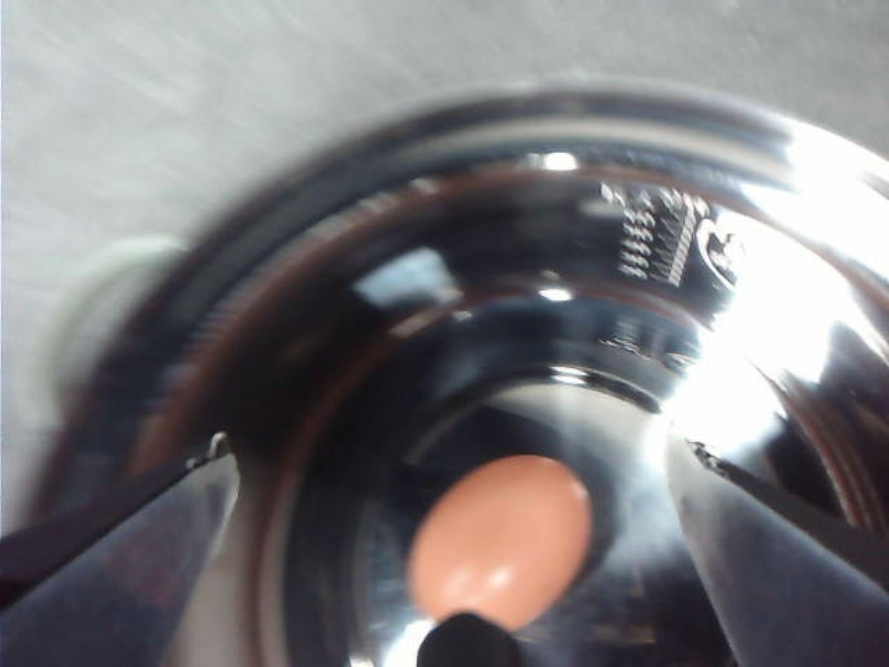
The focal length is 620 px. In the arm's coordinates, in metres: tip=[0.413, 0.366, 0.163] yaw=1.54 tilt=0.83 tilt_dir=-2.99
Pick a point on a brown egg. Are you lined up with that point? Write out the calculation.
Brown egg: pixel (500, 539)
Spot straight below the gripper: (486, 496)
Gap right in the image ≈ 0.003 m
Gap up in the image ≈ -0.012 m
Image right, in the arm's axes = (cos(yaw), sin(yaw)) = (cos(1.54), sin(1.54)) = (0.031, 1.000)
Image up, in the arm's axes = (-sin(yaw), cos(yaw)) = (-1.000, 0.031)
Move = gap right × image right + gap up × image up = 0.003 × (0.031, 1.000) + (-0.012) × (-1.000, 0.031) = (0.012, 0.003) m
New position = tip + move = (0.413, 0.366) + (0.012, 0.003) = (0.425, 0.369) m
Length of the move = √(0.012² + 0.003²) = 0.012 m
Lined up (within 0.02 m)? 0.012 < 0.02, so yes
